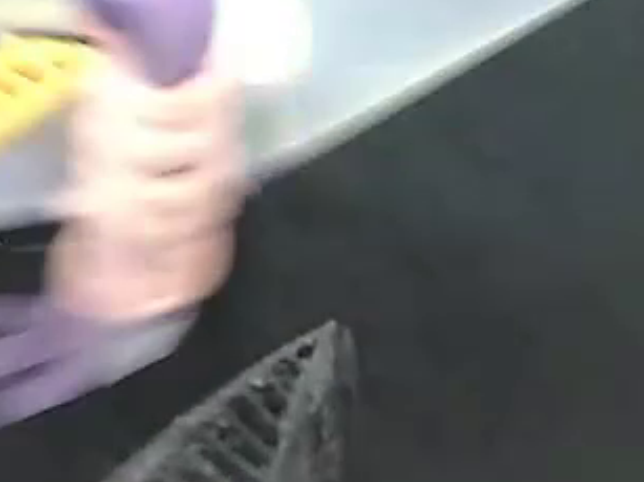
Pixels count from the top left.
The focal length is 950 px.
Question: Pixel <15, 93> or pixel <437, 420>, which one's closer?
Answer: pixel <15, 93>

Question: Work out how far pixel <468, 441> is from the camera's viewpoint.
Answer: around 26.9 centimetres

Question: Tell me the distance between the camera and pixel <485, 457>.
Answer: around 26.9 centimetres

